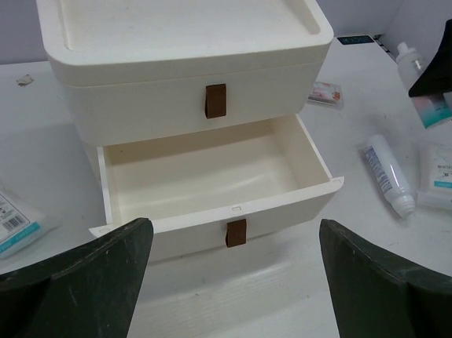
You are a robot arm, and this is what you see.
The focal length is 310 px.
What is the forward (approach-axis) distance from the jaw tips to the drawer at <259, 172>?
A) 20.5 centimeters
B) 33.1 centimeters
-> A)
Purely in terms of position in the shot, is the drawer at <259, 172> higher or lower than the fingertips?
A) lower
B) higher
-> B)
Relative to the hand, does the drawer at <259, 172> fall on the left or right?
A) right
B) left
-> A)
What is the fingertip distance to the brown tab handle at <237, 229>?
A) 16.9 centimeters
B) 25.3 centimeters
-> A)
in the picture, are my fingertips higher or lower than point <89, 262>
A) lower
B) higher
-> B)
